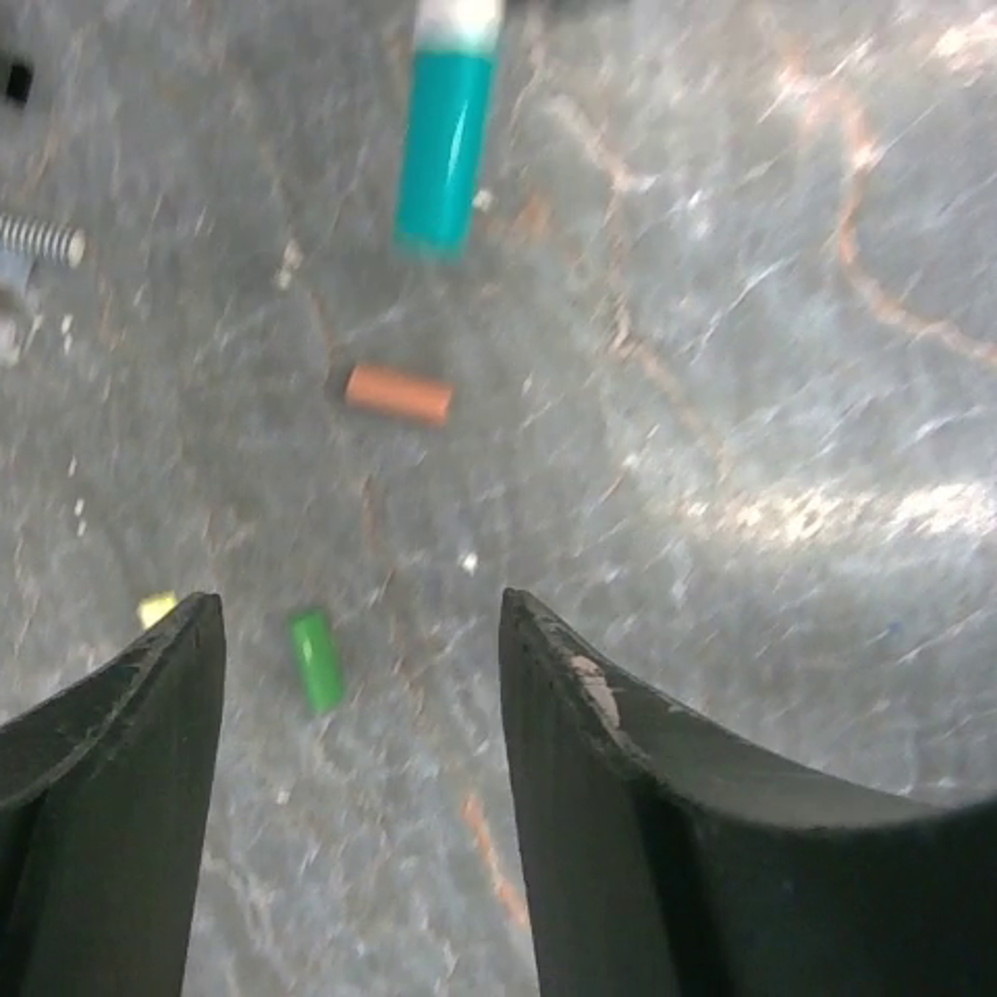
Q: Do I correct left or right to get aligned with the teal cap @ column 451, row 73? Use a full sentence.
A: With the gripper as reference, the teal cap @ column 451, row 73 sits to the right.
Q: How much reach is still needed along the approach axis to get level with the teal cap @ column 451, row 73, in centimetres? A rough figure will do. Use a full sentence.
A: The fingertips would draw level with the teal cap @ column 451, row 73 after a forward move of 5 centimetres.
